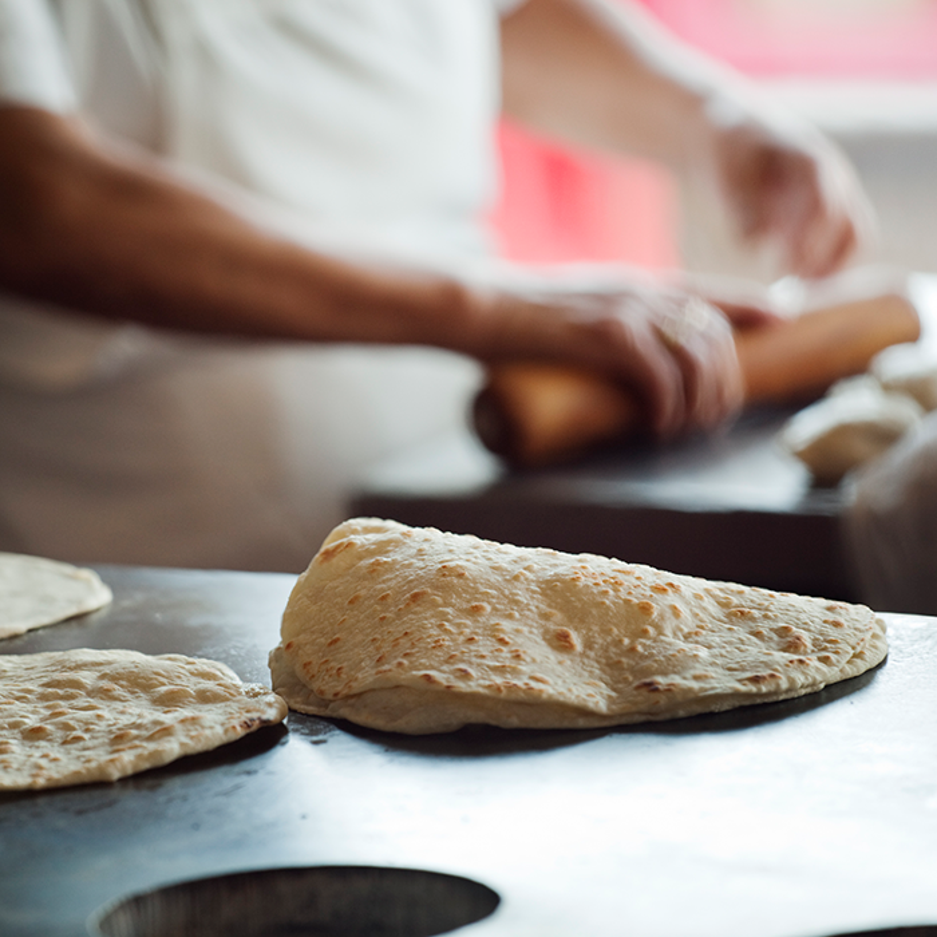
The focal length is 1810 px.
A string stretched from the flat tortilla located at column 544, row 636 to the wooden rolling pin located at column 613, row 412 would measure 518 millimetres.
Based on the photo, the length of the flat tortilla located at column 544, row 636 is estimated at 241 millimetres.
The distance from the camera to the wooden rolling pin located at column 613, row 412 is 1222 millimetres.
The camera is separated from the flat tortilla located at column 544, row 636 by 719 millimetres.
